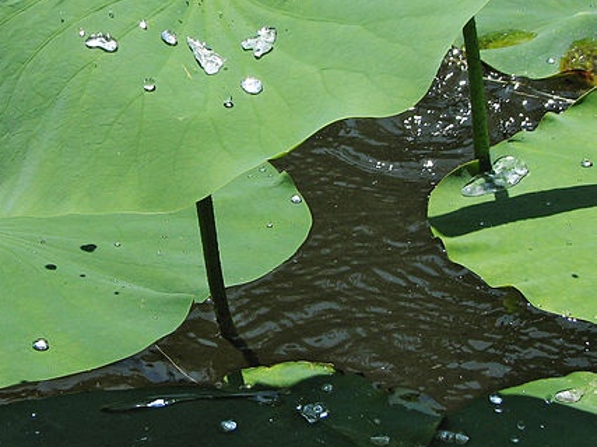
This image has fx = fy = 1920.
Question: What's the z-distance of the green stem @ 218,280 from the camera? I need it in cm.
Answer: 137.1cm

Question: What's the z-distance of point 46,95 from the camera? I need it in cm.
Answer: 127.3cm

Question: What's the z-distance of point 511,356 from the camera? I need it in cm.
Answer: 141.8cm

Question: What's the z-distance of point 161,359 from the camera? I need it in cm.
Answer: 142.9cm

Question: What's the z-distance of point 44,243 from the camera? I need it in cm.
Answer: 142.8cm

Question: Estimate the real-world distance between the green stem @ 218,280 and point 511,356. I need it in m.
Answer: 0.233m

